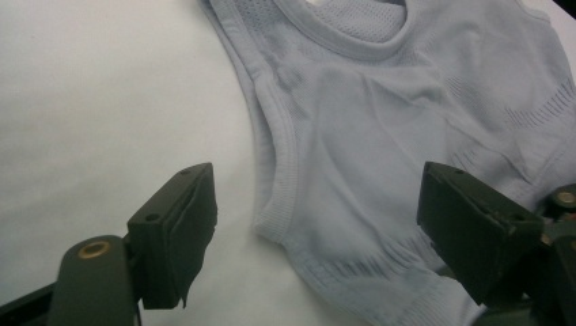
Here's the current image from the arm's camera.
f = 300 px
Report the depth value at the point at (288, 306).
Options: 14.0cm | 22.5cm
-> 14.0cm
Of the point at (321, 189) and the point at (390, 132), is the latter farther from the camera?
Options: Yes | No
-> Yes
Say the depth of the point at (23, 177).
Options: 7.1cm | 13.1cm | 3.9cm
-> 13.1cm
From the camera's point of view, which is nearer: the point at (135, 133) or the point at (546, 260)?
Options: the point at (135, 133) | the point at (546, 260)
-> the point at (546, 260)
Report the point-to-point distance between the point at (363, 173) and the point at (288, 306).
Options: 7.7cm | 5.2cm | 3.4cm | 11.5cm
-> 7.7cm
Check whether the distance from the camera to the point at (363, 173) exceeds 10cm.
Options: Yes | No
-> Yes
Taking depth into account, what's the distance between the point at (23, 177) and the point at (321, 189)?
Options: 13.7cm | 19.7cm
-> 13.7cm
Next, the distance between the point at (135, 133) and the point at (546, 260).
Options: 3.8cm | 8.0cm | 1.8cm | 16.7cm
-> 16.7cm
